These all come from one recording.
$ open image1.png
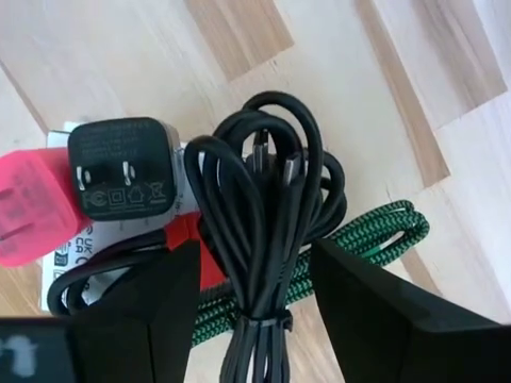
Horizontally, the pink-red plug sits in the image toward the left.
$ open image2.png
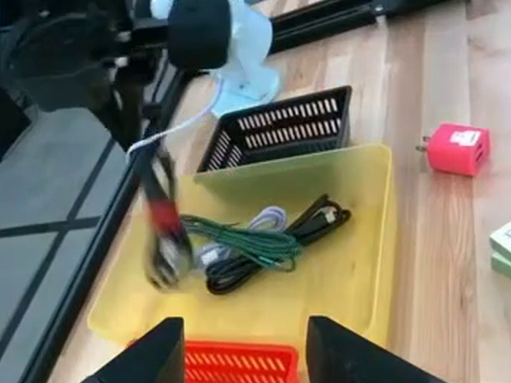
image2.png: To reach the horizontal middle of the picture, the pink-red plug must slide left.
